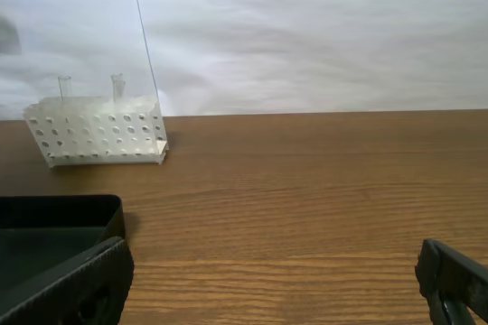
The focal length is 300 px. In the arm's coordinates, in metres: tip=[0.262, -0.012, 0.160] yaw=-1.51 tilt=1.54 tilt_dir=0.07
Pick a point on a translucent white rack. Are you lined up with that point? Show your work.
Translucent white rack: pixel (99, 131)
Spot straight below the gripper: below the image
Gap right in the image ≈ -0.271 m
Gap up in the image ≈ 0.332 m
Image right, in the arm's axes = (cos(yaw), sin(yaw)) = (cos(-1.51), sin(-1.51)) = (0.061, -0.998)
Image up, in the arm's axes = (-sin(yaw), cos(yaw)) = (0.998, 0.061)
Move = gap right · image right + gap up · image up = -0.271 · (0.061, -0.998) + 0.332 · (0.998, 0.061) = (0.315, 0.291) m
Goal = tip + move = (0.262, -0.012) + (0.315, 0.291) = (0.577, 0.279) m
Length of the move = √(0.315² + 0.291²) = 0.429 m
Lined up (within 0.02 m)? 0.429 ≥ 0.02, so no
